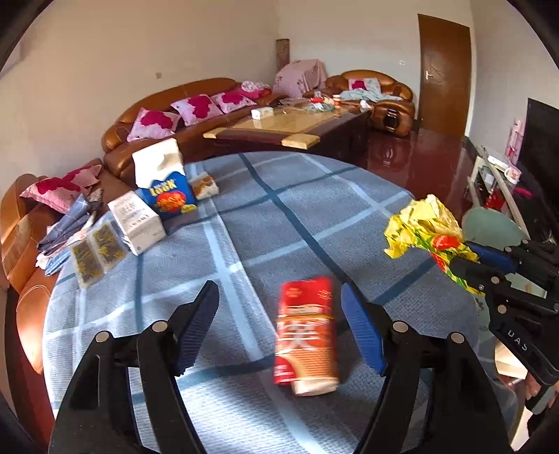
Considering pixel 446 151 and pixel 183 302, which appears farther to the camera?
pixel 446 151

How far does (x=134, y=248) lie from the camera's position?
23.2 cm

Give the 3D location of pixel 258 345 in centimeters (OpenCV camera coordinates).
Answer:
(-1.7, 9.1, 15.3)

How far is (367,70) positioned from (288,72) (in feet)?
4.14

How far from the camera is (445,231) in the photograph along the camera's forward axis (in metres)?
0.14

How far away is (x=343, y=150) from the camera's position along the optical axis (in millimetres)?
1311

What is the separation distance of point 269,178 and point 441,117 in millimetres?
3721

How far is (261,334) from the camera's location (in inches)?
6.29

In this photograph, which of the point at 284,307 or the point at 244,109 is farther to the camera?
the point at 244,109

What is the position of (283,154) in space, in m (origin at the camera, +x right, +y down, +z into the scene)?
(0.006, -0.145, 0.398)

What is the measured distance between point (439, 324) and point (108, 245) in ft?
1.38

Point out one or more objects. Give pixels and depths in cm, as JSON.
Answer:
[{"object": "red snack packet", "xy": [306, 330], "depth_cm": 13.8}, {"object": "blue checked tablecloth", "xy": [314, 210], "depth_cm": 27.0}]

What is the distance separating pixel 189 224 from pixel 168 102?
232.5cm

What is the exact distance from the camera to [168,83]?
76.23 inches

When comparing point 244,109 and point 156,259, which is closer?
point 156,259

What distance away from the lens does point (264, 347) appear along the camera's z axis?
5.94 inches

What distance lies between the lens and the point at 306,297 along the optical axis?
0.529 ft

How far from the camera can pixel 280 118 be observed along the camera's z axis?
1300mm
